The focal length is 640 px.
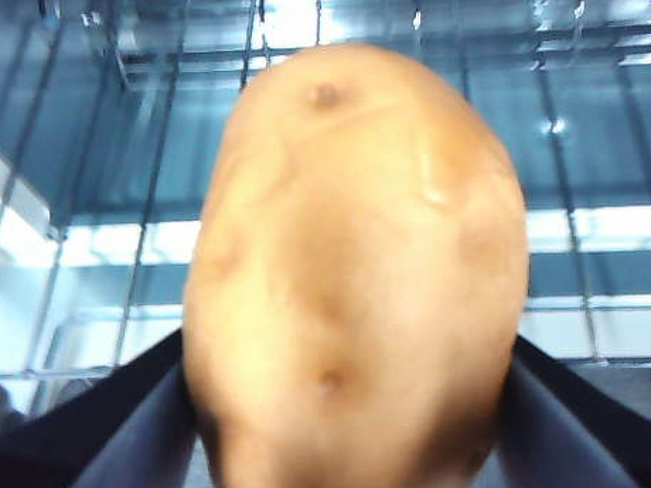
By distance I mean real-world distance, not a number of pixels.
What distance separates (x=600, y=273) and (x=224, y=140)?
145 millimetres

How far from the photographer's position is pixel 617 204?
0.699ft

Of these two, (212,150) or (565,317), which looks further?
(212,150)

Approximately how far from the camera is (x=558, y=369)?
10.7cm

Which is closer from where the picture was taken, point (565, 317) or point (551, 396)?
point (551, 396)

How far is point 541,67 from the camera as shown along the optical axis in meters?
0.252

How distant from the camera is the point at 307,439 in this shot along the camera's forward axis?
0.087 meters

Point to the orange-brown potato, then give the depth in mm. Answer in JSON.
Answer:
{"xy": [358, 297], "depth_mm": 84}

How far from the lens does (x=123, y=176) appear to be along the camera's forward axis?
9.74 inches

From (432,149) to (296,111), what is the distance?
0.066ft

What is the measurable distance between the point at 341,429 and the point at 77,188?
17.1cm

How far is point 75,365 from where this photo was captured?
20.6 cm

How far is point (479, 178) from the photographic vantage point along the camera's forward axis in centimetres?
8.9

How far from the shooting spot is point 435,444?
0.092m

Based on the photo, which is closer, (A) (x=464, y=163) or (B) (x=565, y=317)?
(A) (x=464, y=163)

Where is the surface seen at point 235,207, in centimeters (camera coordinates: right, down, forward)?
(-1.2, -0.5, 8.9)

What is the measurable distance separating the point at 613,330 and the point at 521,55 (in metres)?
0.122

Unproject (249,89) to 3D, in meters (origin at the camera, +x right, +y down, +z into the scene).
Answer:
(-0.012, -0.024, 0.100)
